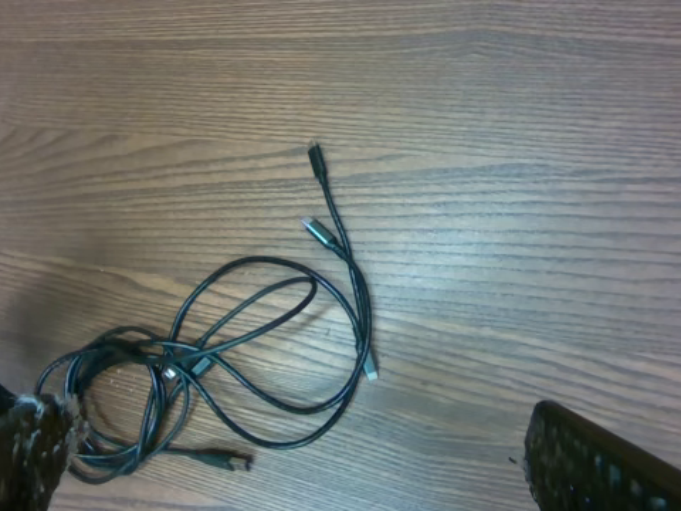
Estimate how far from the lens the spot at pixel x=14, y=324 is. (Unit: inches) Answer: 15.6 in
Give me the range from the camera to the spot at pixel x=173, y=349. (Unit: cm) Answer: 36.5 cm
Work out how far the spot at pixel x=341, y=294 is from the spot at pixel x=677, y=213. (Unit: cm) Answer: 22.7 cm
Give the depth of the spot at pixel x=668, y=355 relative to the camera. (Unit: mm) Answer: 305 mm
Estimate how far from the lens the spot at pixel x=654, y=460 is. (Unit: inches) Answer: 2.9 in
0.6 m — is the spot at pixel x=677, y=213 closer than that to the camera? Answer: yes
